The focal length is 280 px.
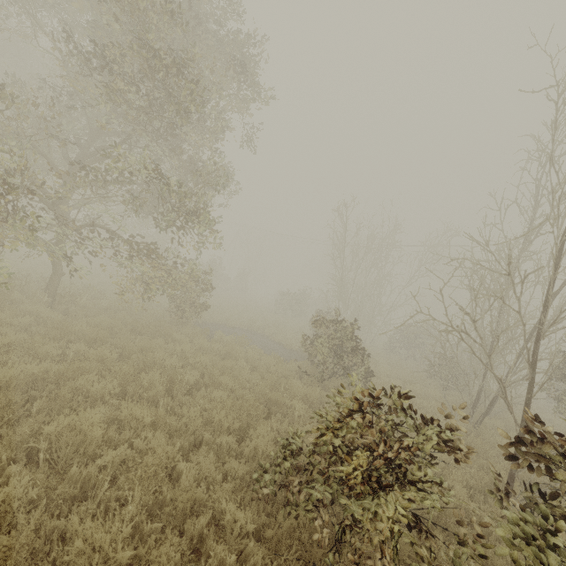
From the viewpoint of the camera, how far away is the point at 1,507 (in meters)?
2.85

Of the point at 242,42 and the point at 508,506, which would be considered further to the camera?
the point at 242,42

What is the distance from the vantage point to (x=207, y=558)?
312cm

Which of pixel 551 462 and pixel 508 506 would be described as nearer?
pixel 551 462

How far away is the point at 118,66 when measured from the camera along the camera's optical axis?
7.61 metres

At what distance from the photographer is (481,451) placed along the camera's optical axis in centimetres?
768

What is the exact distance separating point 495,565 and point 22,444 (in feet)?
21.5

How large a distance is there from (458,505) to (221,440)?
4.72 meters

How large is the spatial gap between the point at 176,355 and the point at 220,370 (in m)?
1.39

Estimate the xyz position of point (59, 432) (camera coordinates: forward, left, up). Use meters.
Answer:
(4.15, 3.28, -2.19)

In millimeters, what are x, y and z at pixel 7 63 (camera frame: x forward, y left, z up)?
(17516, 17050, 13602)

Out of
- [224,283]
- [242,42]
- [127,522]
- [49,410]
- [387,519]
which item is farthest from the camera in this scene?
[224,283]

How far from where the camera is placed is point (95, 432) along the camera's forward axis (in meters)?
4.01

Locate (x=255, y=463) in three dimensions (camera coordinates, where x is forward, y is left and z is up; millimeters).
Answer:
(4809, 473, -3073)

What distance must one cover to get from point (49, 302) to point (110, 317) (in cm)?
219

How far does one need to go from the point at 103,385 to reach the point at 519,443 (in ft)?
20.9

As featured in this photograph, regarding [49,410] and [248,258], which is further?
[248,258]

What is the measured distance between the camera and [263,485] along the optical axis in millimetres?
3793

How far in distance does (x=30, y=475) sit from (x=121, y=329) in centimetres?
639

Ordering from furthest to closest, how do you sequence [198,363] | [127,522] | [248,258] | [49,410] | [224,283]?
1. [248,258]
2. [224,283]
3. [198,363]
4. [49,410]
5. [127,522]

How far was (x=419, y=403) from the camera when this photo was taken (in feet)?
33.0

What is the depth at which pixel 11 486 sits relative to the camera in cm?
290

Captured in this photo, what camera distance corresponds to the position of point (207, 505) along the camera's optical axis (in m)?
3.68
